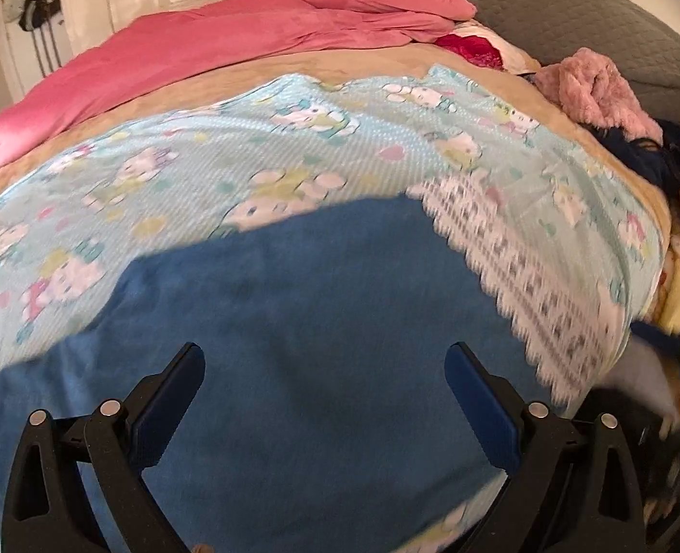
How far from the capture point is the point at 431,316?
0.582 ft

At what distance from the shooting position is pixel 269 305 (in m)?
0.18

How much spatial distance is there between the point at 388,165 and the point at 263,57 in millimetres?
536

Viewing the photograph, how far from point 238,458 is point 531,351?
19.0 cm

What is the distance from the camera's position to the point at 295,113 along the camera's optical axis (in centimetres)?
35.3

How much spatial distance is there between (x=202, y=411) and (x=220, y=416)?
0.44 inches

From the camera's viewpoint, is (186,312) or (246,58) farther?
(246,58)

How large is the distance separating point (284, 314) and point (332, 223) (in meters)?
0.08

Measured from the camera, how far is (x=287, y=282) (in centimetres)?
19.0

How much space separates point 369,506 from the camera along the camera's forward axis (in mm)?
119

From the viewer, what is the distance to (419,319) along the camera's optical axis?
177 millimetres

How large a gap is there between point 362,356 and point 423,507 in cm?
9.7

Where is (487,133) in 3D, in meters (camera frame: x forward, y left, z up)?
(0.359, -0.219, 0.205)

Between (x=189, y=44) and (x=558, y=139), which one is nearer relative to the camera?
(x=558, y=139)

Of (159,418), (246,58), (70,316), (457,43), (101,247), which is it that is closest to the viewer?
(159,418)

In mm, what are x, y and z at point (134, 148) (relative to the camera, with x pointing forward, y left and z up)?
(299, 270, 168)

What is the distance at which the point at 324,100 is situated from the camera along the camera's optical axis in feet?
1.14

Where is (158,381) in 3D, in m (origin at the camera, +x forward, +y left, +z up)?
(0.075, 0.055, -0.033)

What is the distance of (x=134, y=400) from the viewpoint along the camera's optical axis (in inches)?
2.54

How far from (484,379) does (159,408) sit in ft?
0.33

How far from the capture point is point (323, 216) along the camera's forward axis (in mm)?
219

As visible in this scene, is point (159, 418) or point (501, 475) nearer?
point (159, 418)

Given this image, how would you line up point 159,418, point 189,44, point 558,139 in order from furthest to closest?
point 189,44 > point 558,139 > point 159,418
